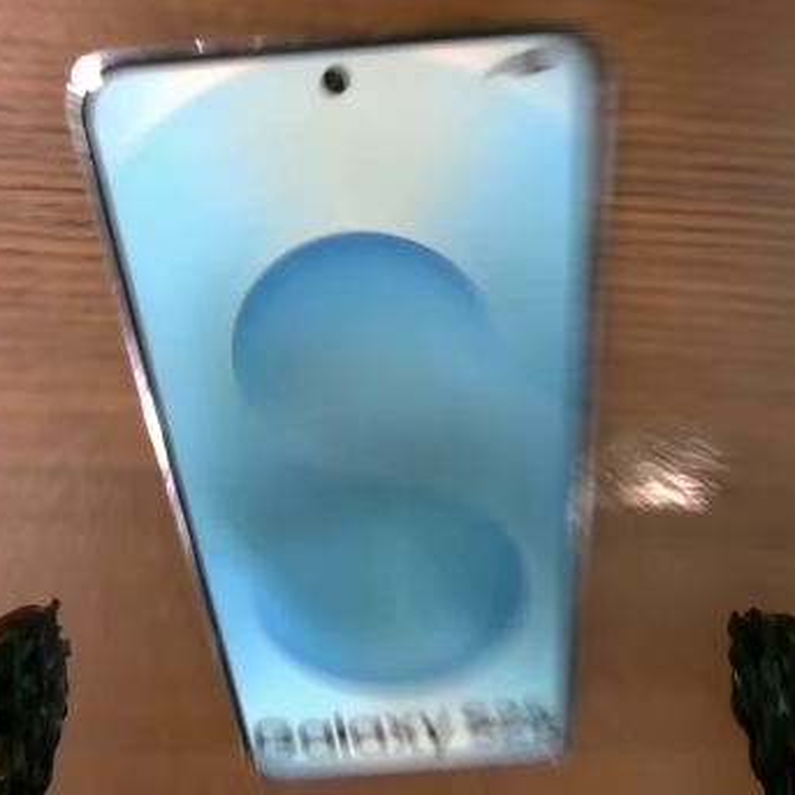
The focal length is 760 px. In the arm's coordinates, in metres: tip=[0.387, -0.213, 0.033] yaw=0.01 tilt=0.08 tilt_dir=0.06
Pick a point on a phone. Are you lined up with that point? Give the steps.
Phone: pixel (339, 184)
Spot straight below the gripper: (394, 485)
Offset right in the image ≈ -0.008 m
Offset up in the image ≈ 0.050 m
Image right, in the arm's axes = (cos(yaw), sin(yaw)) = (cos(0.01), sin(0.01)) = (1.000, 0.010)
Image up, in the arm's axes = (-sin(yaw), cos(yaw)) = (-0.010, 1.000)
Move = offset right × image right + offset up × image up = -0.008 × (1.000, 0.010) + 0.050 × (-0.010, 1.000) = (-0.009, 0.050) m
New position = tip + move = (0.387, -0.213) + (-0.009, 0.050) = (0.378, -0.163) m
Length of the move = √((-0.009)² + 0.050²) = 0.051 m
Lined up (within 0.02 m)? 0.051 ≥ 0.02, so no
